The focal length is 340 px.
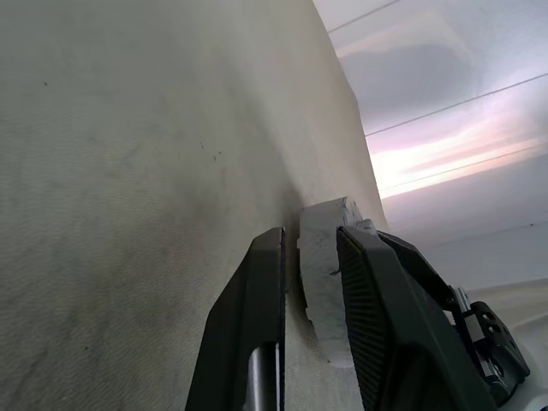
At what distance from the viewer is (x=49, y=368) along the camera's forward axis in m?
0.063

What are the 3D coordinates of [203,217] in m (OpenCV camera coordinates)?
(-0.025, 0.005, 0.117)

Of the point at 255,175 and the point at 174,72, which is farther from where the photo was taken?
the point at 255,175

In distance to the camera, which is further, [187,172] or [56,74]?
[187,172]

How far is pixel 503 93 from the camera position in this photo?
771 mm

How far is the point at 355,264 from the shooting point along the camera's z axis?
0.269 feet

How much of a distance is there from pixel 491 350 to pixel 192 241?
0.177 metres

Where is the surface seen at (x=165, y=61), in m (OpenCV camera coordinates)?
(-0.041, -0.053, 0.125)

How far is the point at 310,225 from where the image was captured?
0.183 metres

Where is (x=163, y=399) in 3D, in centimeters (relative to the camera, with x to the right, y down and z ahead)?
(-2.7, 4.7, 8.0)

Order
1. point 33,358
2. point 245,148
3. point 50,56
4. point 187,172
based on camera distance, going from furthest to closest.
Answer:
point 245,148 > point 187,172 > point 50,56 > point 33,358

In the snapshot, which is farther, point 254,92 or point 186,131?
point 254,92

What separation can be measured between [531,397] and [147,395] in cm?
20.6

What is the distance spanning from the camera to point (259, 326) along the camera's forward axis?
6.2 cm

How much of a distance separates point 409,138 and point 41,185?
0.891m

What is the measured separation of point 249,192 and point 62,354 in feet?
0.334

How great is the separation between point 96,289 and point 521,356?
22.2 cm

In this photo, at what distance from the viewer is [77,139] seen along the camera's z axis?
8.2cm

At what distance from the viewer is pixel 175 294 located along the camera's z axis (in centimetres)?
9.3

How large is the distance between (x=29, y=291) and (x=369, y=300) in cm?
6.7

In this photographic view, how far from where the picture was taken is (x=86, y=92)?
3.47 inches

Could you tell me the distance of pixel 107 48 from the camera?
0.327ft

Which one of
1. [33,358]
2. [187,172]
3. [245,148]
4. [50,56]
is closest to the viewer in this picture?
[33,358]
